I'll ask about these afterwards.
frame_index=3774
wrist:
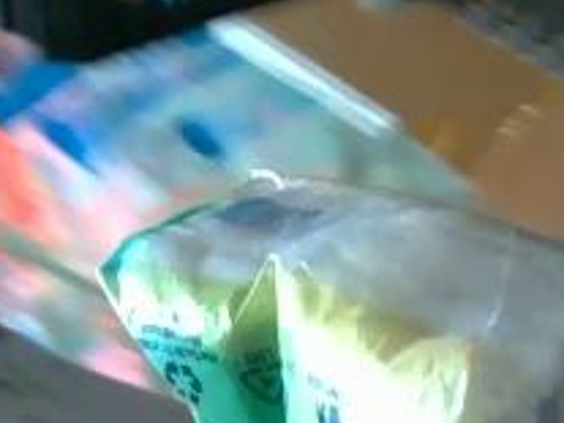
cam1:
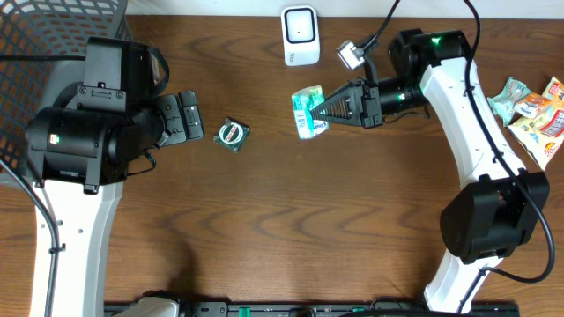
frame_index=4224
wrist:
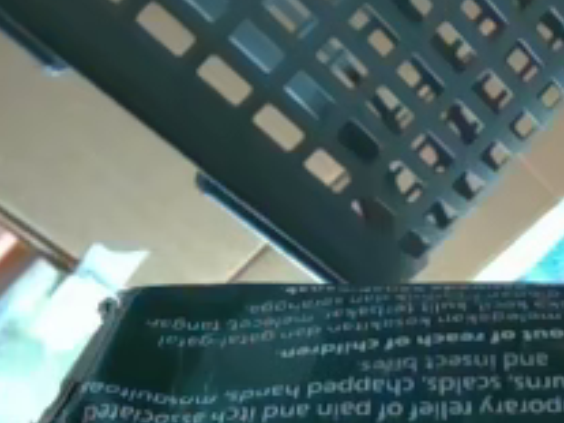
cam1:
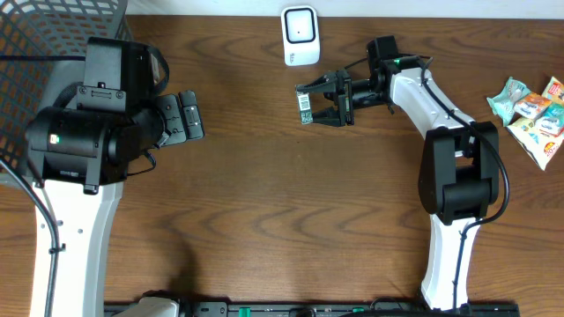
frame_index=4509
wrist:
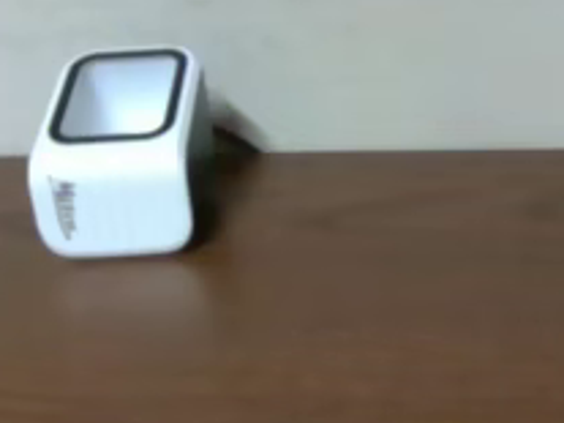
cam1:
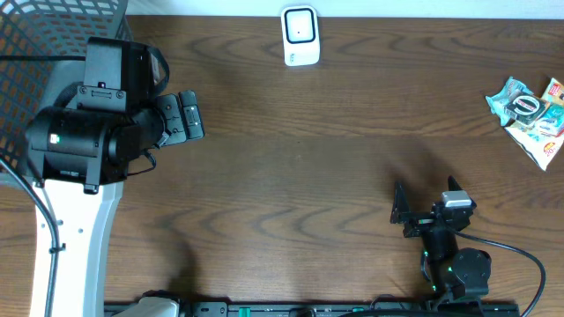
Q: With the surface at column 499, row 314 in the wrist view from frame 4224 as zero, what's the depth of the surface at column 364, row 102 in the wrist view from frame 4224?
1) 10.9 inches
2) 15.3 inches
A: 2
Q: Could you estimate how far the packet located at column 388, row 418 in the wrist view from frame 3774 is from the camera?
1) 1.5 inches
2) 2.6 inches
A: 2
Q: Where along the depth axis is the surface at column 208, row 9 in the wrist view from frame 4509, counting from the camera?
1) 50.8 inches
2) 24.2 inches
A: 2
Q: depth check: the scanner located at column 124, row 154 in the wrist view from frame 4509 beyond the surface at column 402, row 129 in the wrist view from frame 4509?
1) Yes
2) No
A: 2
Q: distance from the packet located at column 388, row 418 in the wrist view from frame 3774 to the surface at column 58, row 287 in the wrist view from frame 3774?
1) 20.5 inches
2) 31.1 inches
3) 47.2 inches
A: 3
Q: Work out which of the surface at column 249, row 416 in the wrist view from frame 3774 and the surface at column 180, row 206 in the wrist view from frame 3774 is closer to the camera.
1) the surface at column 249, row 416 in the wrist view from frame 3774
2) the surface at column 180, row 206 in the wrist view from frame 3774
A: 1
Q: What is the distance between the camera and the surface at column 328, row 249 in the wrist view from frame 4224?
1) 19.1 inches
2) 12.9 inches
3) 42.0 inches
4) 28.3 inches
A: 1
